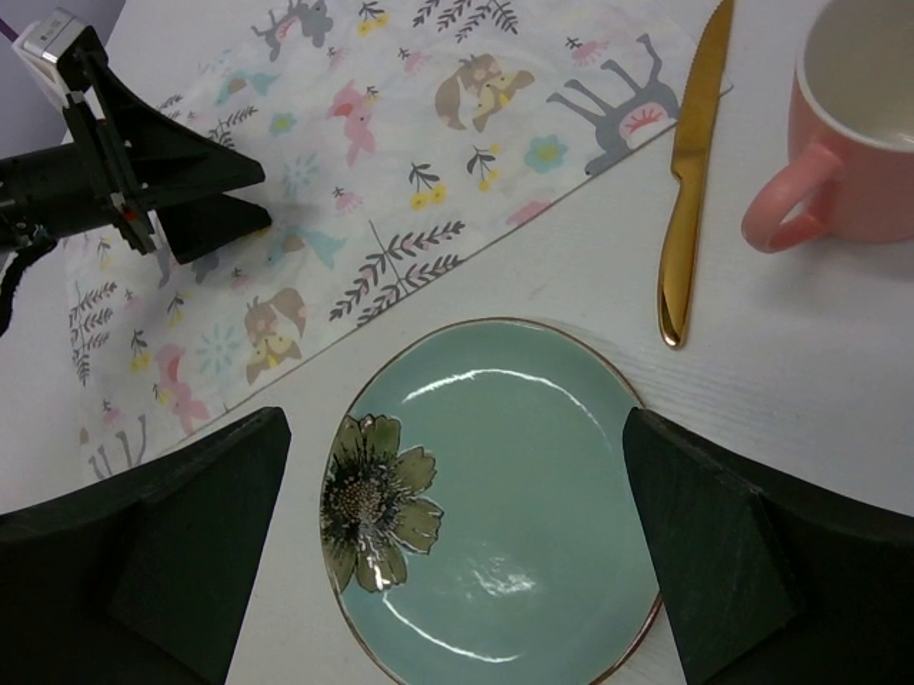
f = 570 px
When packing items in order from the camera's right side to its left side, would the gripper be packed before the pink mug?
no

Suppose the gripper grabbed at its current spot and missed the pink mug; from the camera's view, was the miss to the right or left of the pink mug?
left

